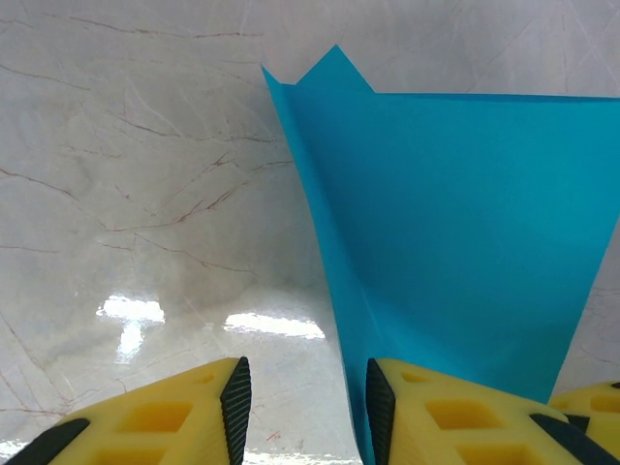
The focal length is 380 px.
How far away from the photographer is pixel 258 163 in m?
0.106

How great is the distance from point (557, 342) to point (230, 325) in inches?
4.85

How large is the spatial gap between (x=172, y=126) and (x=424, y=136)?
7.0 cm

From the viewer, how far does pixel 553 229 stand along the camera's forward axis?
0.422ft

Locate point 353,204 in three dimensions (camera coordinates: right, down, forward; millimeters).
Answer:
(15, -9, 114)

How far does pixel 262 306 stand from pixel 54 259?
0.193 feet

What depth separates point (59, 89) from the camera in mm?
92

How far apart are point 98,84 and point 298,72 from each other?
5.1 cm

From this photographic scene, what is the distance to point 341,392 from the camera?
132 millimetres

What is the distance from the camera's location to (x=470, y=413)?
69mm

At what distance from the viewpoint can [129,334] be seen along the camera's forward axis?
0.112 metres

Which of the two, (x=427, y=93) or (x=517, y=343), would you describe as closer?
(x=427, y=93)

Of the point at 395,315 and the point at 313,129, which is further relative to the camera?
the point at 395,315

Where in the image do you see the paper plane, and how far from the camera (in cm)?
(454, 222), 11.9 cm

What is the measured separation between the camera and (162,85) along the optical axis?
96mm

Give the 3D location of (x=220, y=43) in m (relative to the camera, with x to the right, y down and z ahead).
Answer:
(-0.021, -0.048, 0.096)

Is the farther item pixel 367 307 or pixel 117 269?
pixel 367 307

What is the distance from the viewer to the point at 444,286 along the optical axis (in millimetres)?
127
